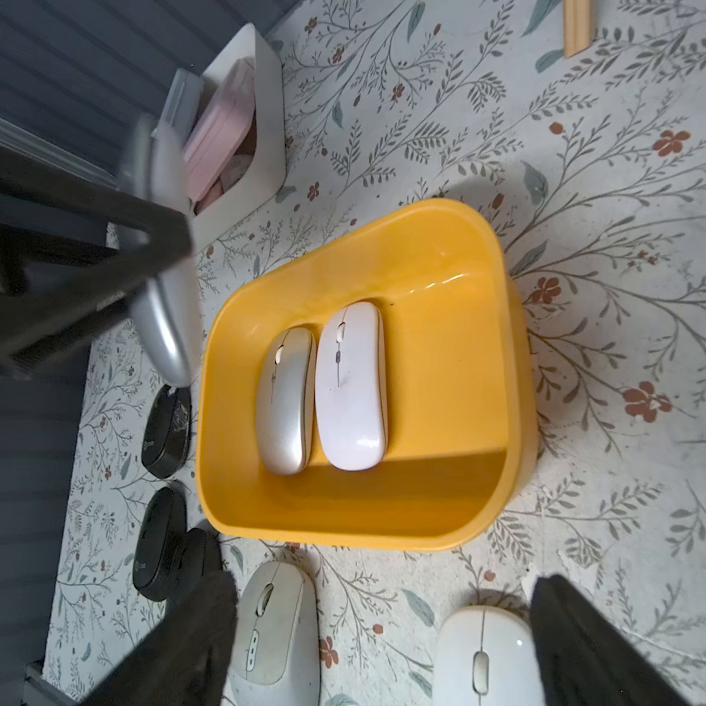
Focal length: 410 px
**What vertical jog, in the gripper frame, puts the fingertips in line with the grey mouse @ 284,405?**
8.4 cm down

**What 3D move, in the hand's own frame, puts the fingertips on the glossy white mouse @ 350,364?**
2.8 cm left, 4.2 cm down, 19.3 cm forward

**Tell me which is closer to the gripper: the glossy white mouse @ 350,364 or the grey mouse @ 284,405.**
the glossy white mouse

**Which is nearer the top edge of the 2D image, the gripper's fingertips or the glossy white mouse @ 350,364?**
the glossy white mouse @ 350,364

